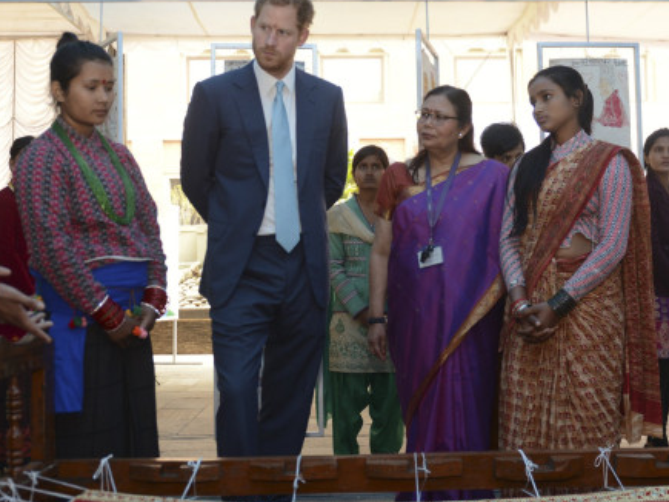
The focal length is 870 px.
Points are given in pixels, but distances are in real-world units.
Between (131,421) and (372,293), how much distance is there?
3.46 ft

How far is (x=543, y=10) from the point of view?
7.76 meters

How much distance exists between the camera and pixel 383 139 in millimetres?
12533

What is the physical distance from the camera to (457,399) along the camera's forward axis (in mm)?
2660

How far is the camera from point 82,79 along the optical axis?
2.29 meters

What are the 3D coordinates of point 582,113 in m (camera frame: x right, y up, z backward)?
(0.78, 0.43, -2.72)

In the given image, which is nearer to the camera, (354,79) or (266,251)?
(266,251)

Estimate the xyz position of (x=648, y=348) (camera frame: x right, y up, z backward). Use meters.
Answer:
(0.93, -0.29, -2.54)

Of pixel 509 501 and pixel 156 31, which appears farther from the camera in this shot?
pixel 156 31

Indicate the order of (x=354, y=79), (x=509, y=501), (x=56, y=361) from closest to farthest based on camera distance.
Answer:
1. (x=509, y=501)
2. (x=56, y=361)
3. (x=354, y=79)

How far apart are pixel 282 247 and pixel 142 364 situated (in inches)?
19.7

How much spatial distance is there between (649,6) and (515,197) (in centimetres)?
714

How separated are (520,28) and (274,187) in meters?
7.06

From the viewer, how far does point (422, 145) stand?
2961 mm

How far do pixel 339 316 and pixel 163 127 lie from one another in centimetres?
899

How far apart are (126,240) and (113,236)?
0.04 metres

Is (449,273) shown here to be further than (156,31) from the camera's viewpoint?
No

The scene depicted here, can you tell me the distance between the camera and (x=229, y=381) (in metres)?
2.42

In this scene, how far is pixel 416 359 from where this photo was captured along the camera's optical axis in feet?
9.02

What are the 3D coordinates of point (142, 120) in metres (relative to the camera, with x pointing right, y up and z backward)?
(-2.62, 1.77, -12.01)

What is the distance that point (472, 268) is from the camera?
9.02 feet

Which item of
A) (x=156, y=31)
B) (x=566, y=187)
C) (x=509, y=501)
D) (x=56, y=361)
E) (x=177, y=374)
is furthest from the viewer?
(x=156, y=31)

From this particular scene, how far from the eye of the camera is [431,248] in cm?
276
